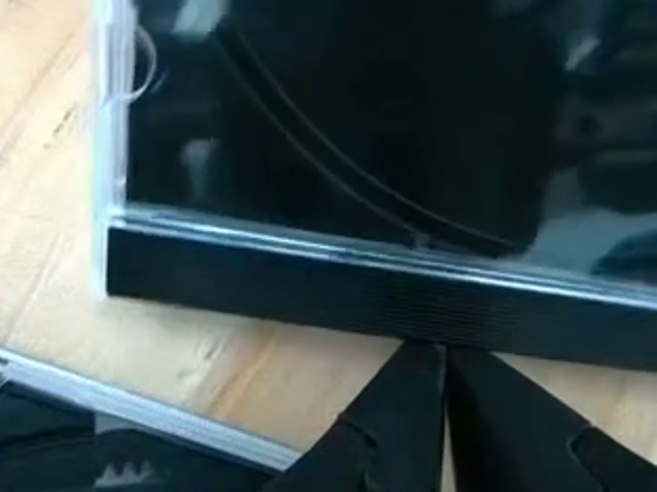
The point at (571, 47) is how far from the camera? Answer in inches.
It's 3.9 inches away.
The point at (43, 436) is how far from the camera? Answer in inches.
It's 4.5 inches away.
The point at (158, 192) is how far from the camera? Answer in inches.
It's 4.3 inches away.
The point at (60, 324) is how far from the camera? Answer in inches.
It's 4.7 inches away.
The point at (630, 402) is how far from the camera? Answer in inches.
It's 4.5 inches away.
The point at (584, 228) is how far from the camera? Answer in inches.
It's 4.2 inches away.
